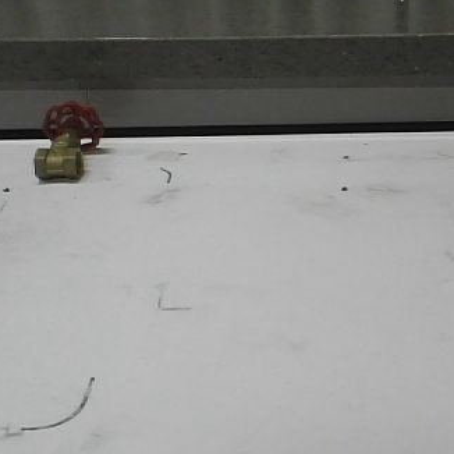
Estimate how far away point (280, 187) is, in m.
0.56
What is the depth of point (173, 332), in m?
0.38
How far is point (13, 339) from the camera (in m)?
0.38
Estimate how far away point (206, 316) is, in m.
0.40
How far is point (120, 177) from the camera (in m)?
0.58
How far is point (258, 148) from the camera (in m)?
0.63
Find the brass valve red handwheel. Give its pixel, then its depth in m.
(74, 130), 0.603 m
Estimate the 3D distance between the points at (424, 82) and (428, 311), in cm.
30.6
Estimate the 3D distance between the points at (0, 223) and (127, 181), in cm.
10.5
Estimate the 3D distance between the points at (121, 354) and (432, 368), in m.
0.16
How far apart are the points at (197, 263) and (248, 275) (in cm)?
3.8
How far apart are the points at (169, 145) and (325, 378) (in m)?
0.35
